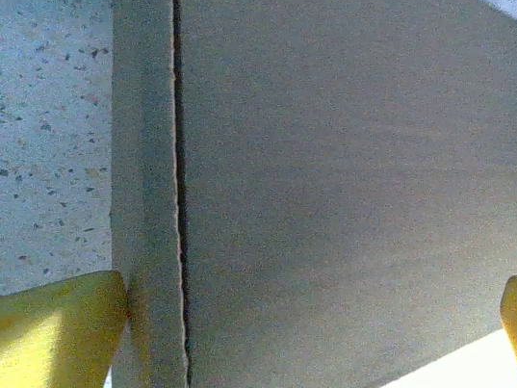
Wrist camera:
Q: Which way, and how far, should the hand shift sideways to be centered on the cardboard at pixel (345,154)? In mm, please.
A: Maybe 11 millimeters to the right.
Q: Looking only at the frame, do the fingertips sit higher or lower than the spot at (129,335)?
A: The fingertips are higher in the frame.
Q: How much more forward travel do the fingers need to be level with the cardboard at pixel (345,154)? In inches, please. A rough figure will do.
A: Looks like 2 inches.
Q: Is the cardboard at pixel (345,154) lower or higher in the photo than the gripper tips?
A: The cardboard at pixel (345,154) is higher in the photo.
